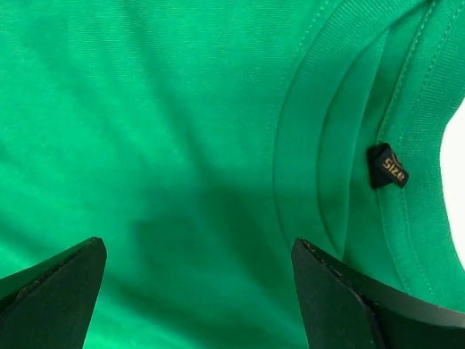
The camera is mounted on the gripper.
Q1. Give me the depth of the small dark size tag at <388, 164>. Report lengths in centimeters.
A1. 13.8

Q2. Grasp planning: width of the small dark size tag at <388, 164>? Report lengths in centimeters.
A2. 1.3

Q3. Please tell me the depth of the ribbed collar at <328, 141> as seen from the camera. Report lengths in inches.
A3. 5.5

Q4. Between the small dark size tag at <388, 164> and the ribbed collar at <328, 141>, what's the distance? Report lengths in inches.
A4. 1.0

